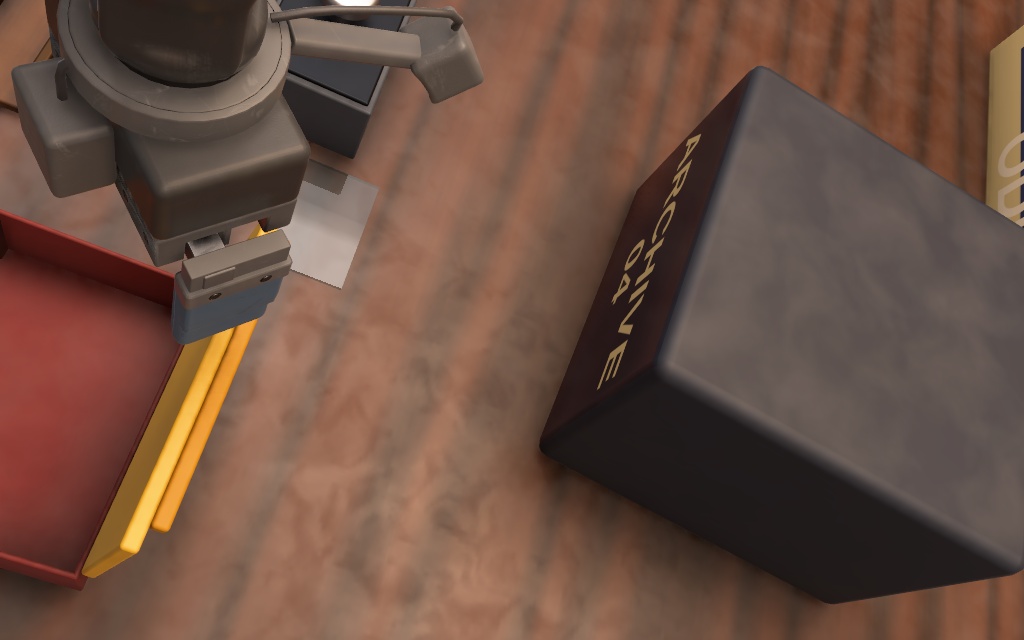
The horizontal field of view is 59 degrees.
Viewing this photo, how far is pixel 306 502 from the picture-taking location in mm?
571

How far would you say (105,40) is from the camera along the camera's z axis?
25.8 centimetres

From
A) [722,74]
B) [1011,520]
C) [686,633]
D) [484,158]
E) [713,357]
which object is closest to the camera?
[713,357]

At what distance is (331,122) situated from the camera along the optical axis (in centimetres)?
64.5

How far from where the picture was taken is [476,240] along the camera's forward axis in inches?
27.20

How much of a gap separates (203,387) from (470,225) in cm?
32.7

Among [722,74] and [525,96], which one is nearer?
[525,96]

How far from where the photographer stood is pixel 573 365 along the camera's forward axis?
2.141 feet

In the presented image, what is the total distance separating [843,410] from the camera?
52.1cm

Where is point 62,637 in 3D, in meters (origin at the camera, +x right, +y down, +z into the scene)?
(-0.246, 0.174, 0.496)

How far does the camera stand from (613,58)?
81.8 centimetres

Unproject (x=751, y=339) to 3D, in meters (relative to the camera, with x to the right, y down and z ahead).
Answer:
(0.137, 0.011, 0.517)

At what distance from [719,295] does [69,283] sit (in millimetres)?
399

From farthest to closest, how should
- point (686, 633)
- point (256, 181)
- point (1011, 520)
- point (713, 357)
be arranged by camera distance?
point (686, 633) → point (1011, 520) → point (713, 357) → point (256, 181)

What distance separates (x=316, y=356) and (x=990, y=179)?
28.53 inches

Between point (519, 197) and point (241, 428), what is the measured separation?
28.4 cm

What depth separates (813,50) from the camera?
925 mm

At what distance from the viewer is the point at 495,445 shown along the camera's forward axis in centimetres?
63.2

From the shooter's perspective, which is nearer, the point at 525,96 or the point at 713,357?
the point at 713,357

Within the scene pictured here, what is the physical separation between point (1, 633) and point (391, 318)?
0.975 ft

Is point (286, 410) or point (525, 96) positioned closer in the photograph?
point (286, 410)

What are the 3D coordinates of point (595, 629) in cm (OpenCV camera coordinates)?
(5.6, 20.8, 60.7)

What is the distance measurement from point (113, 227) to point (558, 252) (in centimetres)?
32.2
